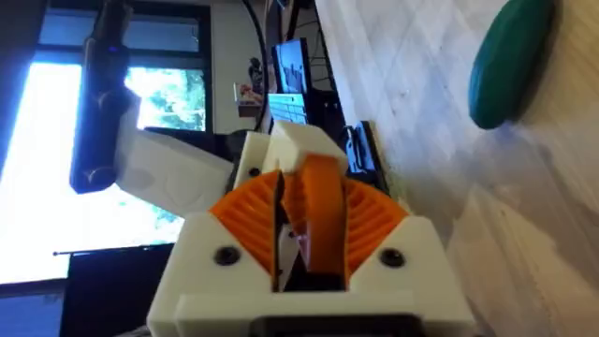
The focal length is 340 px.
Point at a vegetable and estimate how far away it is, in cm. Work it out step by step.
Position in the image: (510, 61)
Endpoints: (480, 48), (539, 74)
Apparent span = sqrt((539 - 480)^2 + (74 - 48)^2) = 64 px
Actual span ≈ 4.1 cm
Distance = focal length * actual span / apparent span = 340 * 4.1 / 64 = 21.8 cm
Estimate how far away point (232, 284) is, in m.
0.120
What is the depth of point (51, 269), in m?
2.116
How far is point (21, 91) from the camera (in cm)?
241.5
